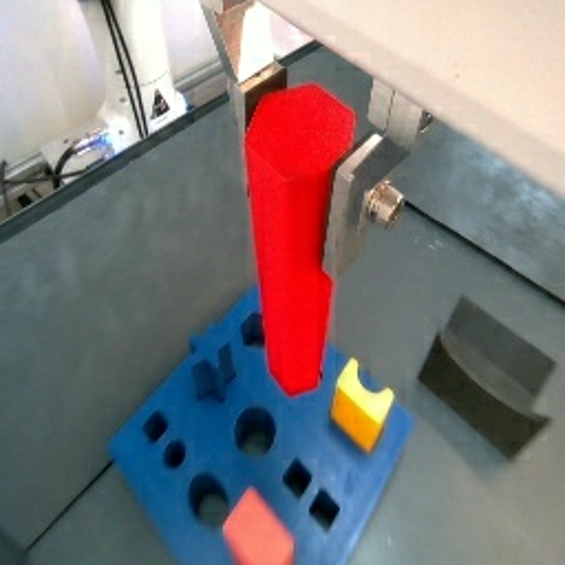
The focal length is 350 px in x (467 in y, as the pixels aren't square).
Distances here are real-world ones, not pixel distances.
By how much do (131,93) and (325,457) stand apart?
0.500 meters

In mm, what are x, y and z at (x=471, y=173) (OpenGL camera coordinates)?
(321, 138, -562)

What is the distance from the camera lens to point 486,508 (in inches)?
14.35

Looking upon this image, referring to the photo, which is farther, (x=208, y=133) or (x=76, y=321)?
(x=208, y=133)

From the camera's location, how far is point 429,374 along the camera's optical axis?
426mm

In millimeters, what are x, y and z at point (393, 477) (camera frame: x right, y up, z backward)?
(131, -161, -382)

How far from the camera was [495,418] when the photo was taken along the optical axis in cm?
38.0

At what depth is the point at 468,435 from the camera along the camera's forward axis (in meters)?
0.405

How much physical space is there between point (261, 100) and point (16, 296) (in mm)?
341

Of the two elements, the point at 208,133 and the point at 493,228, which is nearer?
the point at 208,133

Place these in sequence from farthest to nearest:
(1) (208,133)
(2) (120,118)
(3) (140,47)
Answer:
(2) (120,118) > (3) (140,47) > (1) (208,133)

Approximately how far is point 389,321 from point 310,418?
0.621ft

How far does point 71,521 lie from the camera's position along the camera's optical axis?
360mm

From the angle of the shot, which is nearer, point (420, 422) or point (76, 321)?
point (76, 321)

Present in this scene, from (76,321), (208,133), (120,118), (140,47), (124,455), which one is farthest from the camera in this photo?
(120,118)

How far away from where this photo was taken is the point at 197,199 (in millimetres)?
453

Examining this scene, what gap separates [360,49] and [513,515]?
0.428 meters

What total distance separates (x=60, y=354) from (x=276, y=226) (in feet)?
1.091

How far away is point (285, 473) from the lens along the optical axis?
340 millimetres

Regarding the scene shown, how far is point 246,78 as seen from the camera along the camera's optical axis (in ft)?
0.406

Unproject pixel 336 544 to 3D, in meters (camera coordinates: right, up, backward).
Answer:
(0.054, -0.173, -0.305)

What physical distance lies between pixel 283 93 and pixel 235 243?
35.3cm

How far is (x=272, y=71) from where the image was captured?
129mm
